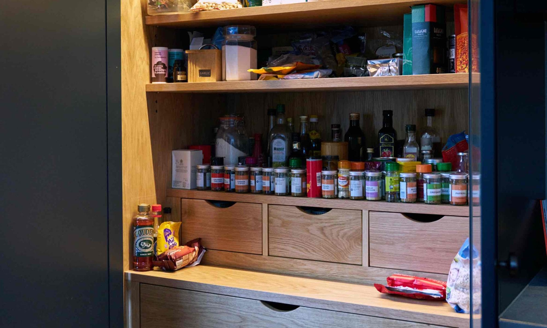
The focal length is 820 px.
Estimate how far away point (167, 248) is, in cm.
276.3
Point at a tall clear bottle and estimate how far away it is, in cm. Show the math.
Position in the image: (280, 140)
Endpoints: (278, 166), (281, 104)
Apparent span = √((281 − 278)² + (166 − 104)²) = 62 px
True span ≈ 21.7 cm
Depth = focal length × true span ÷ apparent span = 820 × 21.7 ÷ 62 = 287.0 cm
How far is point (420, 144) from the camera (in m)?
2.739
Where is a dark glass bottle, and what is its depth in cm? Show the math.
Position in the image: (354, 138)
Endpoints: (354, 112), (355, 160)
Apparent span = √((355 − 354)² + (160 − 112)²) = 48 px
True span ≈ 16.4 cm
Depth = focal length × true span ÷ apparent span = 820 × 16.4 ÷ 48 = 280.2 cm
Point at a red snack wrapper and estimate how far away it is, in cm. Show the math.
Position in the image: (414, 287)
Endpoints: (374, 283), (445, 290)
Apparent span = √((445 − 374)² + (290 − 283)²) = 71 px
True span ≈ 21.2 cm
Depth = focal length × true span ÷ apparent span = 820 × 21.2 ÷ 71 = 244.8 cm
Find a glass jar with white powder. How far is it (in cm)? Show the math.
Position in the image: (239, 53)
Endpoints: (237, 80), (240, 25)
Apparent span = √((240 − 237)² + (80 − 25)²) = 55 px
True span ≈ 18.4 cm
Depth = focal length × true span ÷ apparent span = 820 × 18.4 ÷ 55 = 274.3 cm
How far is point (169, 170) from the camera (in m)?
2.922
